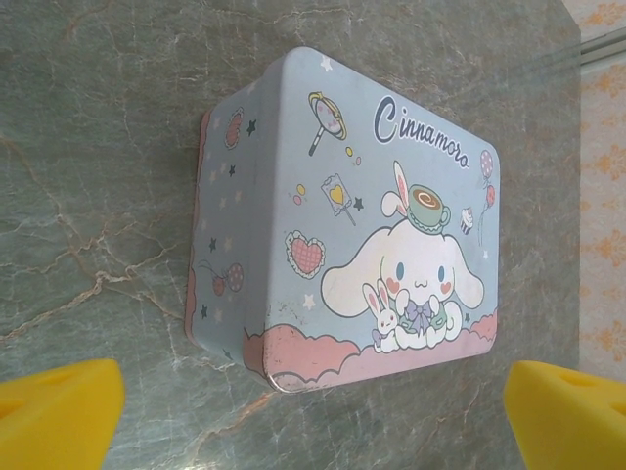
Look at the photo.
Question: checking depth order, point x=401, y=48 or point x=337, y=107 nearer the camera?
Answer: Point x=337, y=107

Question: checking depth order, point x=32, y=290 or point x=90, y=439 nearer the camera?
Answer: Point x=90, y=439

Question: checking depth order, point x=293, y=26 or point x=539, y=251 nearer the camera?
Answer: Point x=293, y=26

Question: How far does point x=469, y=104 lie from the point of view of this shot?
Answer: About 38.0 centimetres

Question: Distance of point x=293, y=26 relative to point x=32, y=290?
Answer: About 20.1 centimetres

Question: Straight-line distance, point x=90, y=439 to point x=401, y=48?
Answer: About 32.3 centimetres

